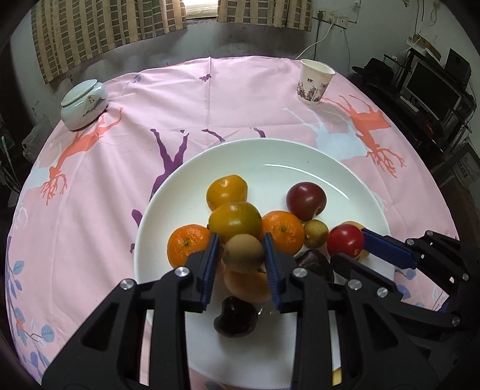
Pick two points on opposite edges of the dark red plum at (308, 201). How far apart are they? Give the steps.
Actual size ~ 3.9 cm
Edges: (290, 187), (321, 212)
Size in pixels = sqrt((321 - 290)**2 + (212 - 187)**2) = 40 px
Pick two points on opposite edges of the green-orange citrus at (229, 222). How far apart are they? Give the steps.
Actual size ~ 4.2 cm
Edges: (207, 226), (261, 218)
Size in pixels = sqrt((261 - 207)**2 + (226 - 218)**2) = 55 px
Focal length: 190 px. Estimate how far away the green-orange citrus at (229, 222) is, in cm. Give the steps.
Distance from the camera = focal length * actual size / size in pixels = 190 * 4.2 / 55 = 14.5 cm
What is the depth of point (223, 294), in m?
0.147
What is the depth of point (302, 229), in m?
0.154
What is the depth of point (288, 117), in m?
0.298
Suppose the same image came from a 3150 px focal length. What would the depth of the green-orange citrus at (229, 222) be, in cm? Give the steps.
Distance from the camera = focal length * actual size / size in pixels = 3150 * 4.2 / 55 = 240.5 cm
